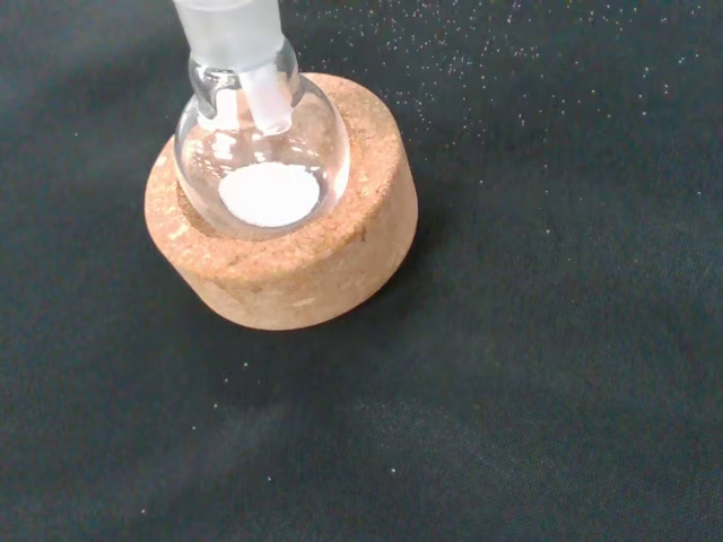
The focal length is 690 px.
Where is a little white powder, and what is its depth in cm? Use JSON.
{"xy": [269, 194], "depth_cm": 18.7}
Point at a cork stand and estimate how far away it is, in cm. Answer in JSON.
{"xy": [299, 279], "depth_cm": 18.3}
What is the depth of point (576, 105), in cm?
22.6
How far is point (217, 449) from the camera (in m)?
0.19
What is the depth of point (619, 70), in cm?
23.1
